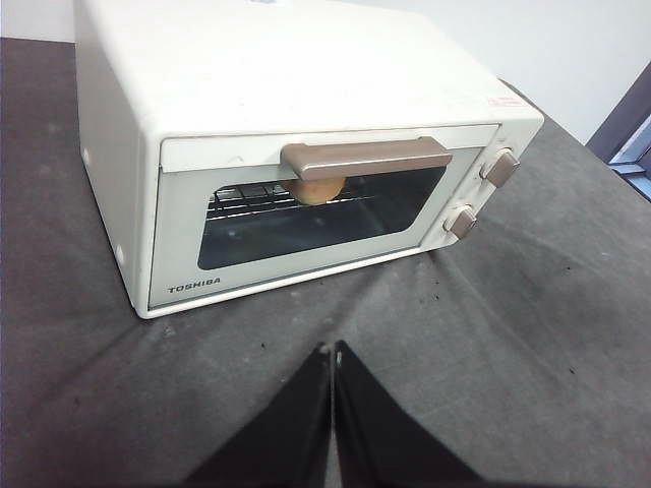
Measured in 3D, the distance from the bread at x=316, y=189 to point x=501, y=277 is 33.1 cm.
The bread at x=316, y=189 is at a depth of 36.6 cm.
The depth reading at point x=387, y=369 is 43.3 cm.
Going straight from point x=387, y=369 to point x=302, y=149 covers 23.4 cm.
